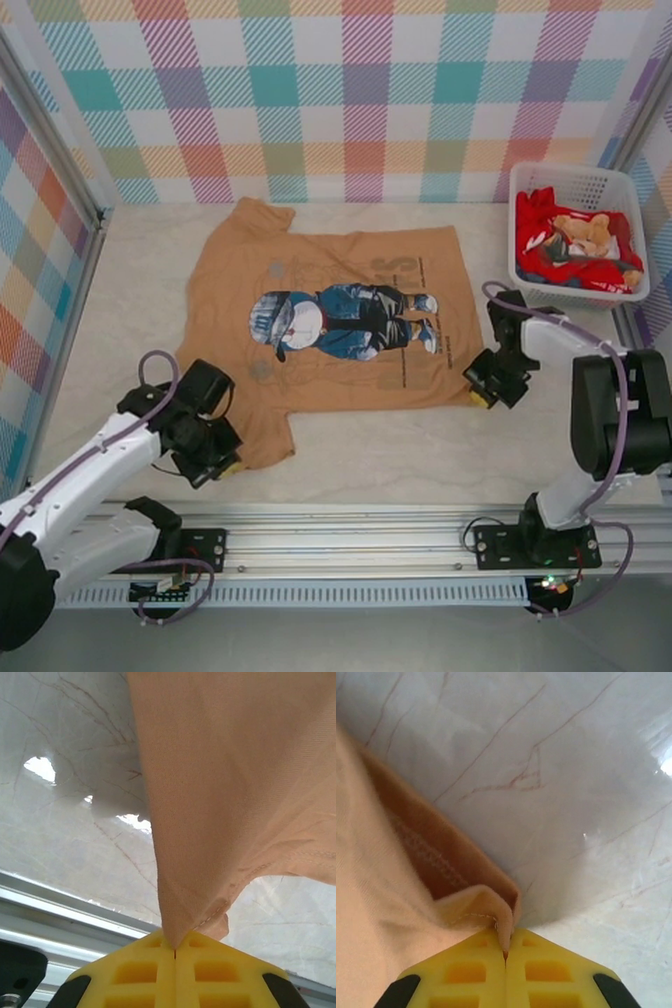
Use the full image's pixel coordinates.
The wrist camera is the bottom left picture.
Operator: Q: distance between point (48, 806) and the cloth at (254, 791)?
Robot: Approximately 8.5 cm.
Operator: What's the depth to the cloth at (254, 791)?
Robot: Approximately 11.5 cm.
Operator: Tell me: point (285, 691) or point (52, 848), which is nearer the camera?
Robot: Point (285, 691).
